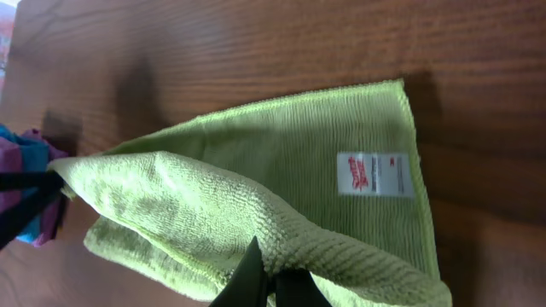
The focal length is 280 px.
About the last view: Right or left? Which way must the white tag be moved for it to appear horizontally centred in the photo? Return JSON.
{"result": "left"}
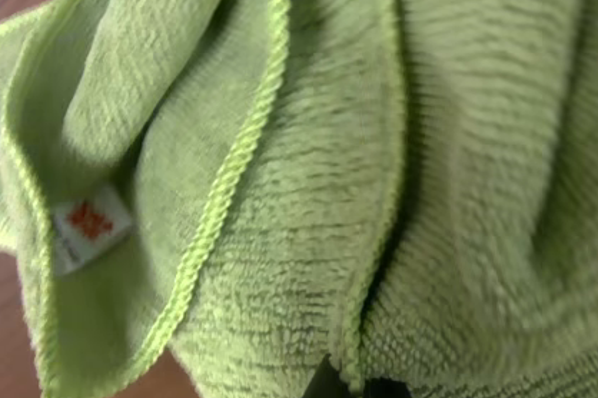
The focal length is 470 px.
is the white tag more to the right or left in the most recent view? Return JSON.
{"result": "left"}
